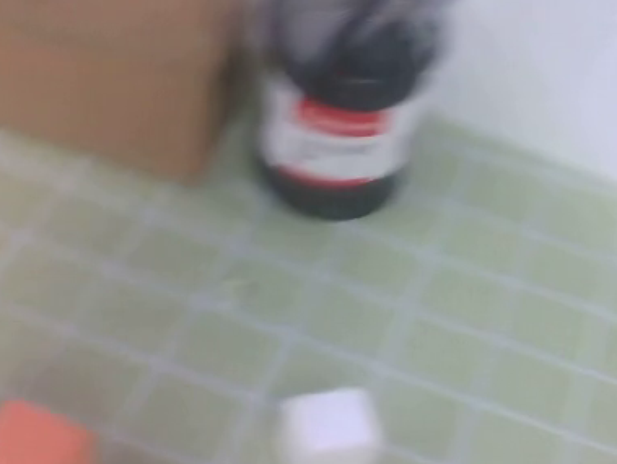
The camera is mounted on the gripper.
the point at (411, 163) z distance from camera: 0.593 m
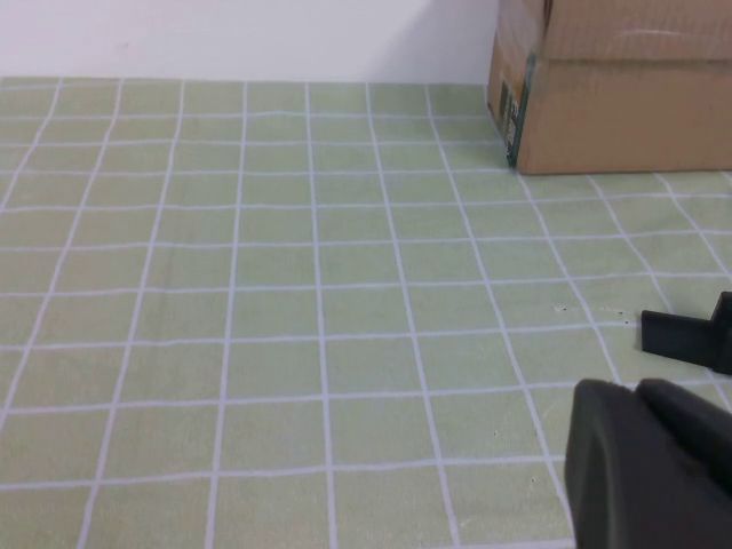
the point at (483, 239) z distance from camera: 0.433 m
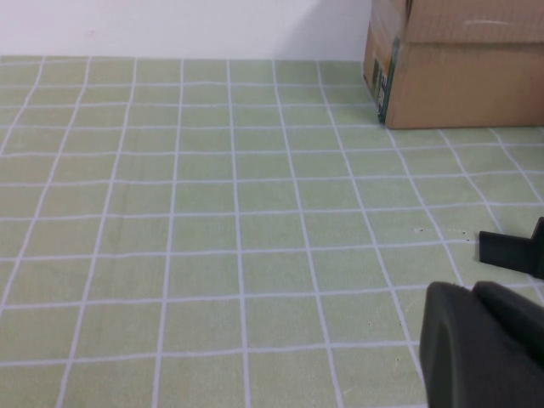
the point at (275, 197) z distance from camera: 0.406 m
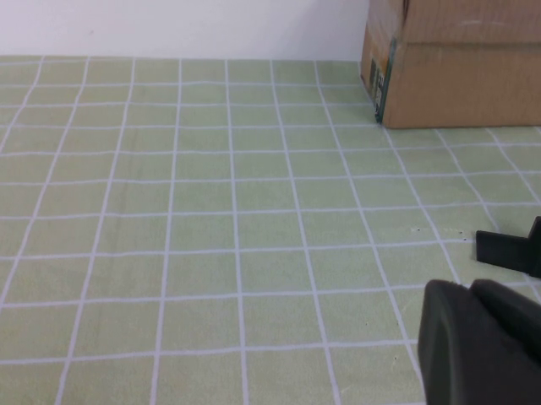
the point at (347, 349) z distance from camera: 0.303 m
